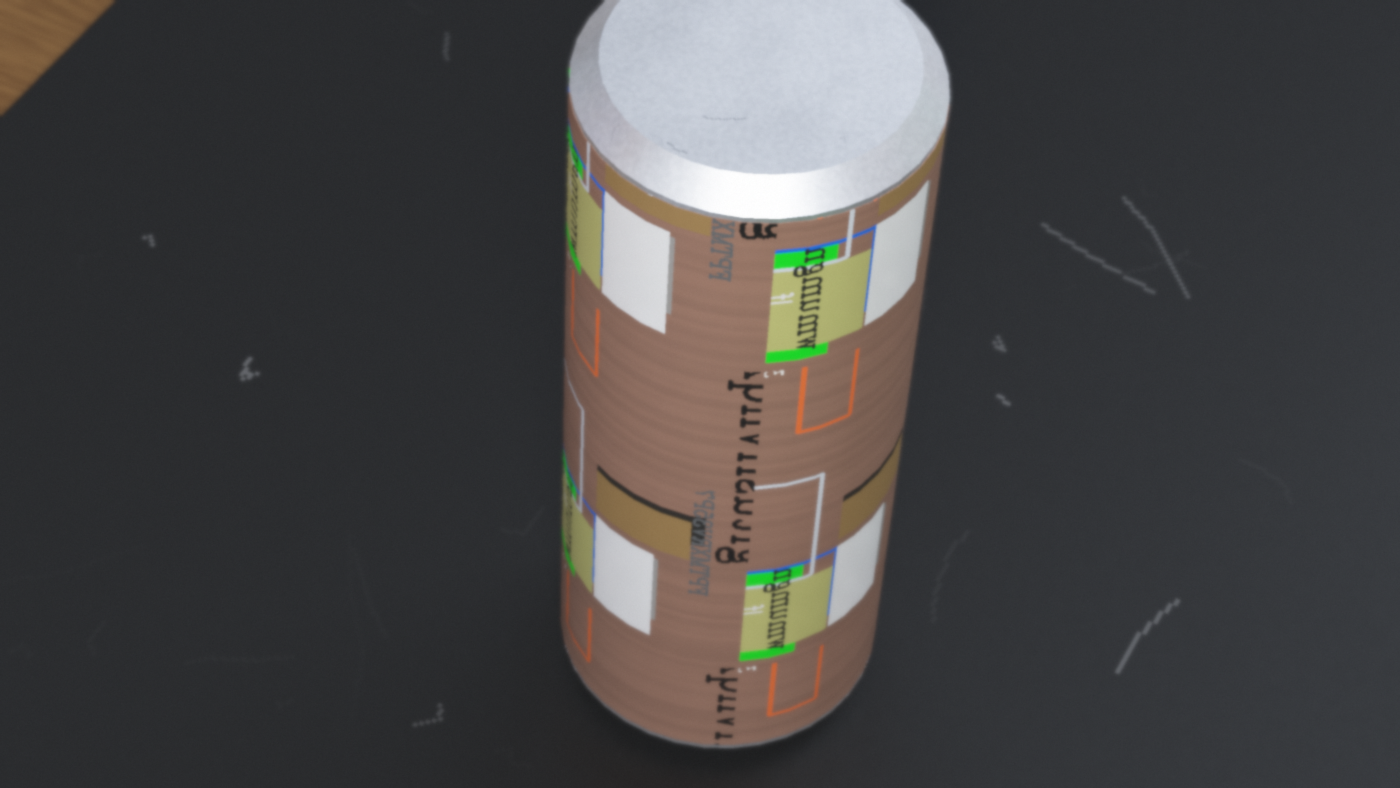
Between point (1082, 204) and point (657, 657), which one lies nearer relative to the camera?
point (657, 657)

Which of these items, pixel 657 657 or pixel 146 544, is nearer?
pixel 657 657

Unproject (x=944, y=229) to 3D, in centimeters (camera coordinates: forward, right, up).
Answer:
(60.6, 4.6, 3.1)

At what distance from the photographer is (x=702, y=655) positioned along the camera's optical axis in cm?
50.3

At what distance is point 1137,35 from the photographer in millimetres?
643

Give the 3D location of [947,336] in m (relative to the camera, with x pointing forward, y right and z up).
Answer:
(0.588, 0.046, 0.011)

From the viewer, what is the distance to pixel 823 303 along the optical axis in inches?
17.40

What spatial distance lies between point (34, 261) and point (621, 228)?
189 millimetres

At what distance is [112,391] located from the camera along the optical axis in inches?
22.49

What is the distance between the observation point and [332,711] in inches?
20.81

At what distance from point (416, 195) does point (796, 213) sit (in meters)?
0.191

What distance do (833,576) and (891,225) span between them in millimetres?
78

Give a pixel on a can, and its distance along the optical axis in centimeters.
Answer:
(739, 349), 44.7 centimeters

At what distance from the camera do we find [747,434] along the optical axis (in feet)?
1.512

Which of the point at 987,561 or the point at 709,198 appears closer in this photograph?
the point at 709,198

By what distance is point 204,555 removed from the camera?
1.799ft

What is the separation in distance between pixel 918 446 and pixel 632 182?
153 mm

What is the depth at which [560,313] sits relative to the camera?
0.588 metres
